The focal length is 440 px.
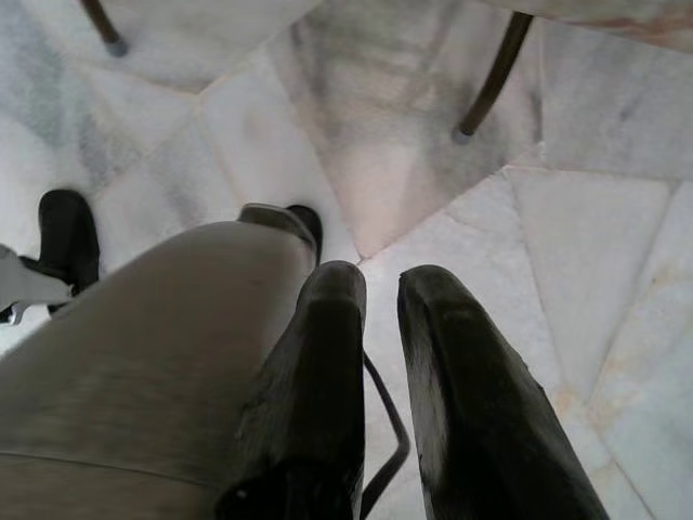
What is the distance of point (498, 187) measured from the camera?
0.632 m

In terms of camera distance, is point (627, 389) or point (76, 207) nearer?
point (76, 207)

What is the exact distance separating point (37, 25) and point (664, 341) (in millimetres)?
1023

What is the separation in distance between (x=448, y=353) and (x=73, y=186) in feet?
2.244

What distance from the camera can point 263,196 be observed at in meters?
0.622

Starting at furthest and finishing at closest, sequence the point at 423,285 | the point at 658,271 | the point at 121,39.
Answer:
the point at 658,271 > the point at 121,39 > the point at 423,285

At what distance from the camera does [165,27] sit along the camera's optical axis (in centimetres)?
57.8

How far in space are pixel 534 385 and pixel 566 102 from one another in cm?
66.0

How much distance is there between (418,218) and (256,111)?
0.273 meters

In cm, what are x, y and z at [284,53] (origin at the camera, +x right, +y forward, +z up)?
(-8.4, 58.8, 26.6)

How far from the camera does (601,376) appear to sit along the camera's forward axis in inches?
27.58

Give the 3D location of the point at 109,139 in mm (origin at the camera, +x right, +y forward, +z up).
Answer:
(-325, 599, 154)

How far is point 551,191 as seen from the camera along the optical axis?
2.091ft

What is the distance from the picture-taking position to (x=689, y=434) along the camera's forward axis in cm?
72.8

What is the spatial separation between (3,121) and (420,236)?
23.38 inches

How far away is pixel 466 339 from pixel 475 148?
0.599m

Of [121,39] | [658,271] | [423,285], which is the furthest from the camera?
[658,271]

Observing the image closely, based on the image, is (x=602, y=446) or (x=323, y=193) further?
(x=602, y=446)

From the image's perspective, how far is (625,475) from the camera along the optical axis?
741 mm

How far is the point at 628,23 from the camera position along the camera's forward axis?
310 millimetres

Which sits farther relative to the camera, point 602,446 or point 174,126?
point 602,446

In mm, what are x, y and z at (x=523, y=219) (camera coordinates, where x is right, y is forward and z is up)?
(261, 642, 47)

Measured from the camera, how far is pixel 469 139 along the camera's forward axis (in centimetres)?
61.7
